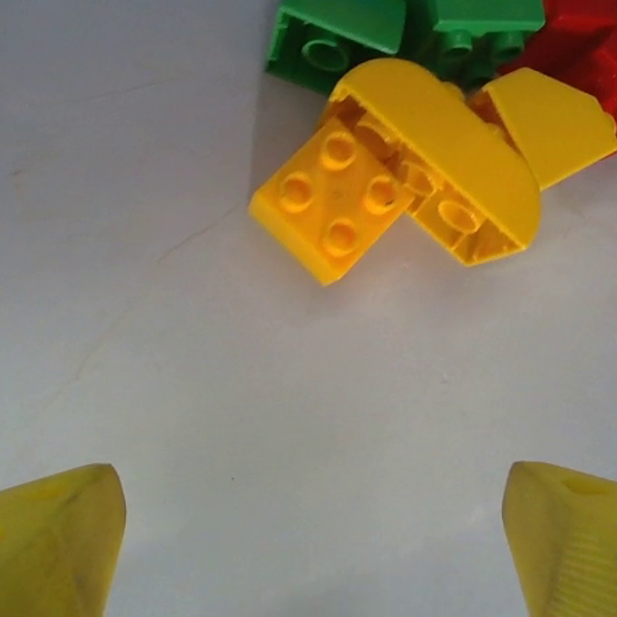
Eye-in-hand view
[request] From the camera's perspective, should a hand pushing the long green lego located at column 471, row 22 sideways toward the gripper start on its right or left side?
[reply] right
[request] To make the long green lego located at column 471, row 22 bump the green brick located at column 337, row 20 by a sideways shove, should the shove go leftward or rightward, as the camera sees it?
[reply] leftward
